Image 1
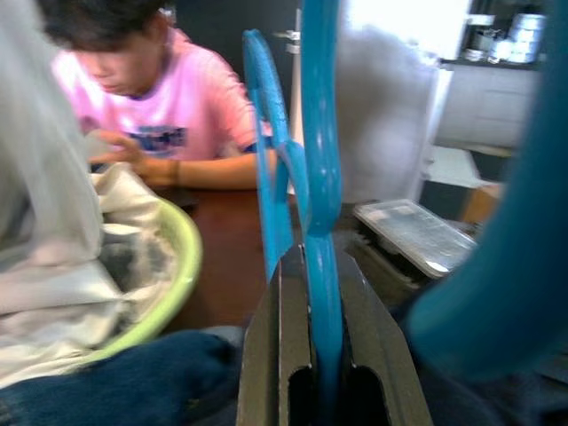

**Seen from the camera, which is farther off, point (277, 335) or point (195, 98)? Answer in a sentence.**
That's point (195, 98).

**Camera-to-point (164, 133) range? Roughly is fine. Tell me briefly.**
About 778 mm from the camera.

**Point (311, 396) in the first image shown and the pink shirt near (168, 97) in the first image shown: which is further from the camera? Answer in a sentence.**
It would be the pink shirt near (168, 97) in the first image shown.

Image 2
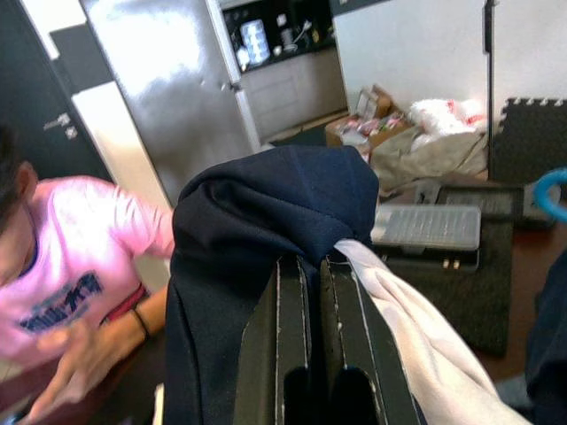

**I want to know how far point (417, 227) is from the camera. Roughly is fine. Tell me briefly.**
Close to 496 mm.

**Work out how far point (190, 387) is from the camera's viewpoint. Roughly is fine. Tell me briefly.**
113 mm or so.

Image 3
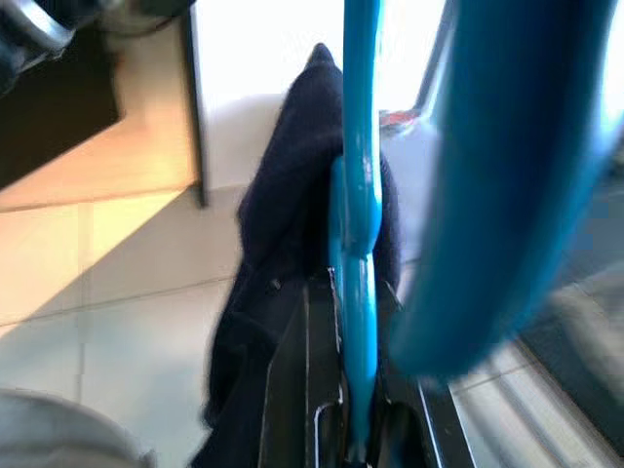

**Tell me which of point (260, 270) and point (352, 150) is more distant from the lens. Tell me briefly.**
Looks like point (260, 270).

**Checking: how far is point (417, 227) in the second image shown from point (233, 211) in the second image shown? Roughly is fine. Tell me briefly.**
About 434 mm, straight-line.

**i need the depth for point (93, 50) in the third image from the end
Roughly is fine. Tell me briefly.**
Roughly 568 mm.

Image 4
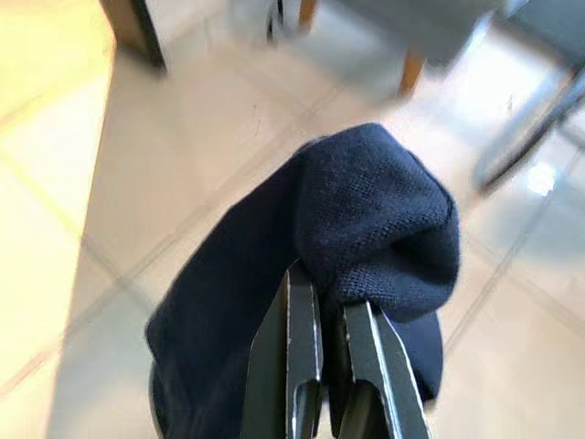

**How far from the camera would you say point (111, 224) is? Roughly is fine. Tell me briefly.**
Somewhere near 830 mm.

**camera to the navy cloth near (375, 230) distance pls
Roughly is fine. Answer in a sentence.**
It's 87 mm away.

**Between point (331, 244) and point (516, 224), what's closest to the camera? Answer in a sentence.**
The closer one is point (331, 244).

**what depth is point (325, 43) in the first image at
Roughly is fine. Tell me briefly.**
Close to 65 mm.

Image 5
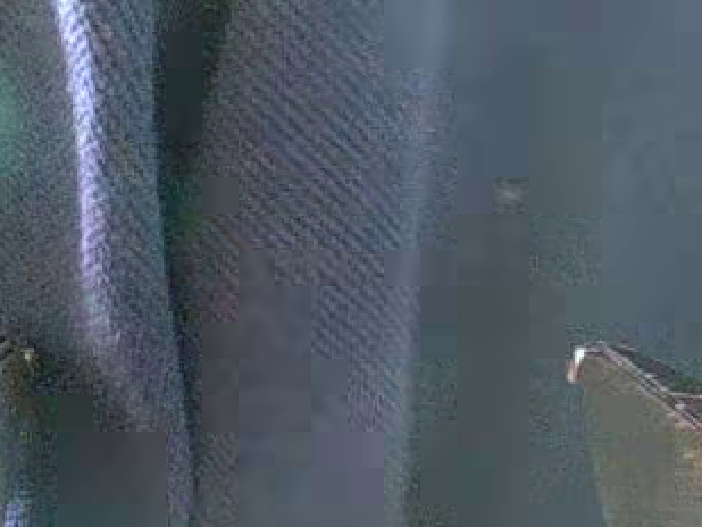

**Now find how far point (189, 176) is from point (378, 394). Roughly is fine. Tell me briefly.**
Around 32 mm, point to point.

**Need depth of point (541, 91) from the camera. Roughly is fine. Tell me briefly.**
Roughly 117 mm from the viewpoint.

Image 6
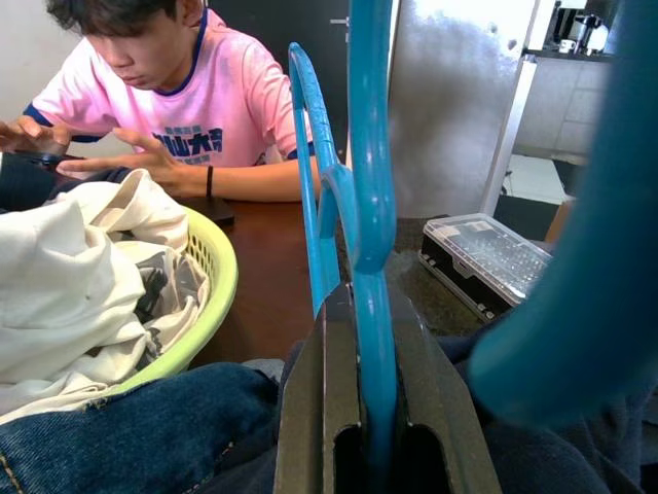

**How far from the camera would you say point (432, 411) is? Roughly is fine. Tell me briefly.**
Somewhere near 64 mm.

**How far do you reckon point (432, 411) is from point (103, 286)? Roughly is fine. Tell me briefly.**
Approximately 264 mm.

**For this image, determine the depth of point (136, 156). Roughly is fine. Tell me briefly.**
About 580 mm.

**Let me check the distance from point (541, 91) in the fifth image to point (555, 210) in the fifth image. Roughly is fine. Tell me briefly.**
Close to 16 mm.

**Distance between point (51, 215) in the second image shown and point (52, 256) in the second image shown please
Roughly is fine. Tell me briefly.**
Straight line: 64 mm.

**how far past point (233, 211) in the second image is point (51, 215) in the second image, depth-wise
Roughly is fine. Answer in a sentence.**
Point (51, 215) in the second image sits 444 mm further back.

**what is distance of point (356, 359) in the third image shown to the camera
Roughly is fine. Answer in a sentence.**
I'd say 69 mm.

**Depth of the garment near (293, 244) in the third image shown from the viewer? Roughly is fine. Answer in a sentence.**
It's about 121 mm away.

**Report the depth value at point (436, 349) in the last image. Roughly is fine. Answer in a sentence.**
It's 79 mm away.

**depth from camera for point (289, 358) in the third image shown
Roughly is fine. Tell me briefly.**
70 mm, roughly.

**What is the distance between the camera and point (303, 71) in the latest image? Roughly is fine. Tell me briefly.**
Roughly 154 mm from the viewpoint.

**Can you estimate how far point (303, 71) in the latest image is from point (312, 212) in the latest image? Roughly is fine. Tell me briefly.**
Straight line: 57 mm.

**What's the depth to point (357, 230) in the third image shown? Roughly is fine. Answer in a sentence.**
I'd estimate 69 mm.

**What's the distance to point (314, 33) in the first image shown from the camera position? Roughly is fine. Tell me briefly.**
Estimated at 65 mm.

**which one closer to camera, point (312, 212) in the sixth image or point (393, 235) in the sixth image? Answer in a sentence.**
Pretty sure it's point (393, 235) in the sixth image.

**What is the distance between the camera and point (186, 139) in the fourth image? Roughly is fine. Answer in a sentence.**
Its depth is about 880 mm.

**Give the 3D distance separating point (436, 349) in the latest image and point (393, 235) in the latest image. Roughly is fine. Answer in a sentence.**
I get 29 mm.

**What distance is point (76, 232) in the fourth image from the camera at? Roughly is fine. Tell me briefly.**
Close to 818 mm.

